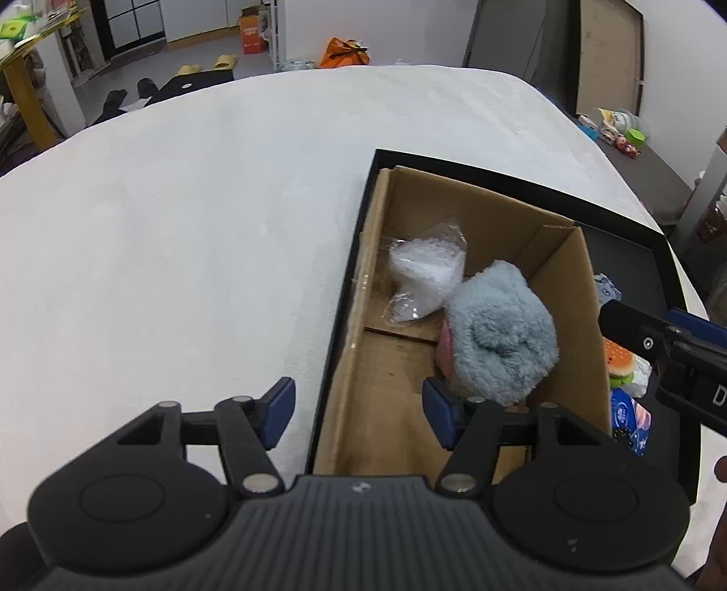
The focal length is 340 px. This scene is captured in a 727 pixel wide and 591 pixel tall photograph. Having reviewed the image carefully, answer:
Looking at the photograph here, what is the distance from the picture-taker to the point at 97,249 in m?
0.283

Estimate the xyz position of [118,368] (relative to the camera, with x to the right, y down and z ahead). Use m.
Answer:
(-0.197, 0.055, 0.225)

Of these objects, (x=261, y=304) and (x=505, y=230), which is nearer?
(x=505, y=230)

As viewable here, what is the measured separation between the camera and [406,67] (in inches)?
20.07

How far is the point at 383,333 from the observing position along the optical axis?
241mm

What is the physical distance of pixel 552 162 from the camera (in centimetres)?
39.3

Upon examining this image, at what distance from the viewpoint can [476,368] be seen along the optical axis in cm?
18.3

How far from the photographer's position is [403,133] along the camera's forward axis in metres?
0.392

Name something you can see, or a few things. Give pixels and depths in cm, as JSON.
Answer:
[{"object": "cardboard box", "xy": [568, 282], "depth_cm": 19.9}, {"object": "blue printed packet", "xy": [629, 423], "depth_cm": 20.3}, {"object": "fluffy grey-blue plush", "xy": [505, 337], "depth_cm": 18.0}, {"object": "black tray", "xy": [636, 255], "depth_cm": 31.5}, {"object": "burger-shaped toy", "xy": [620, 364], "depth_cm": 21.4}]

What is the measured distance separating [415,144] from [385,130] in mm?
45

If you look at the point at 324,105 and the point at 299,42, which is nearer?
the point at 324,105

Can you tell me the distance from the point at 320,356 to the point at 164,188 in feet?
0.887

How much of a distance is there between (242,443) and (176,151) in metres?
0.422

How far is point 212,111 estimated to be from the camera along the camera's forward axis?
410 mm

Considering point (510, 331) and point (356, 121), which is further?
point (356, 121)

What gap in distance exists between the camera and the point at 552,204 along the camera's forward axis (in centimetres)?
32.0

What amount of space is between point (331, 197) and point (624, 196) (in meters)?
0.437

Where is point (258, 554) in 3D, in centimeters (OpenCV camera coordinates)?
(-1.5, 3.9, 4.0)
